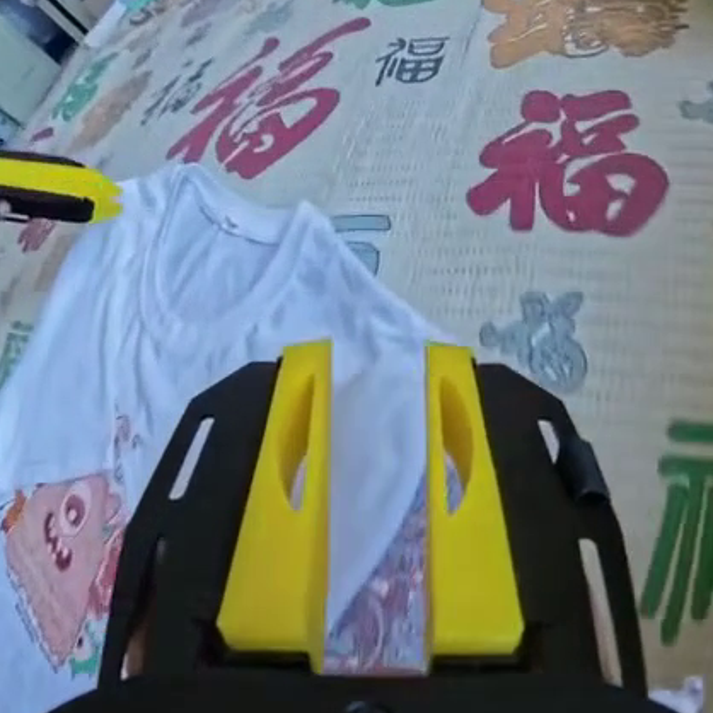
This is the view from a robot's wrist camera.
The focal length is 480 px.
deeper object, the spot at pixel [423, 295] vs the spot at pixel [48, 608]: The spot at pixel [48, 608]
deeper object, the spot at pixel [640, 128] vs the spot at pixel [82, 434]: The spot at pixel [82, 434]
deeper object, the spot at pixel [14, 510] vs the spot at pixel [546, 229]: The spot at pixel [14, 510]
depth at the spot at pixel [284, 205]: 406 mm
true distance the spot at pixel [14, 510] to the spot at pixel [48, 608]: 130 mm
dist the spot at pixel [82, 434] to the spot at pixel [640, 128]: 549 mm
